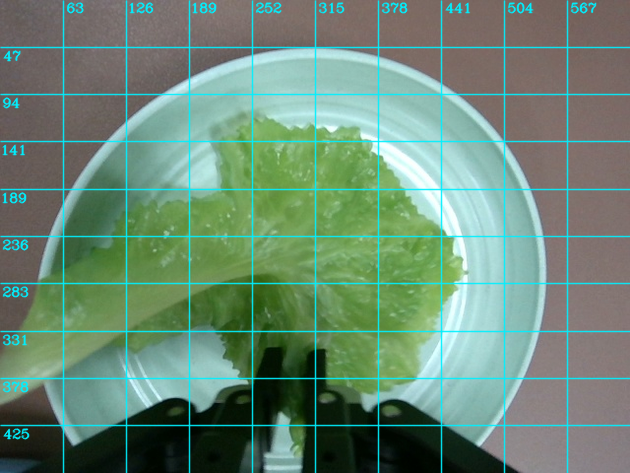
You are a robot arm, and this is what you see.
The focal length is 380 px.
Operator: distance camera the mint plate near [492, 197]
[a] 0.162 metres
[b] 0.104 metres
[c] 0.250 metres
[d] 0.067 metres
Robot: a
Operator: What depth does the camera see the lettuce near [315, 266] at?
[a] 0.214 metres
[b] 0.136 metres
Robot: b
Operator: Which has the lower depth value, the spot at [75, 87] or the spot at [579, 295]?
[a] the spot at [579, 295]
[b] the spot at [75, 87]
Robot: b
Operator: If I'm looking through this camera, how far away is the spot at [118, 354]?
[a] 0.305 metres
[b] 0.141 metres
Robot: b
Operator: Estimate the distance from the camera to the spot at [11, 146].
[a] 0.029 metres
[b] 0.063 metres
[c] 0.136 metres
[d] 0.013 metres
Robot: c
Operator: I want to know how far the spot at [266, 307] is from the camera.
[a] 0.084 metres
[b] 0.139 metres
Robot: b
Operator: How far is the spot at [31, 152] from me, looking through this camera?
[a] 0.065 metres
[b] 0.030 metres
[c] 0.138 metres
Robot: c
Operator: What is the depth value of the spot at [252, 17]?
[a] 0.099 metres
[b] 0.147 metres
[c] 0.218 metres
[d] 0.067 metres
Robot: b
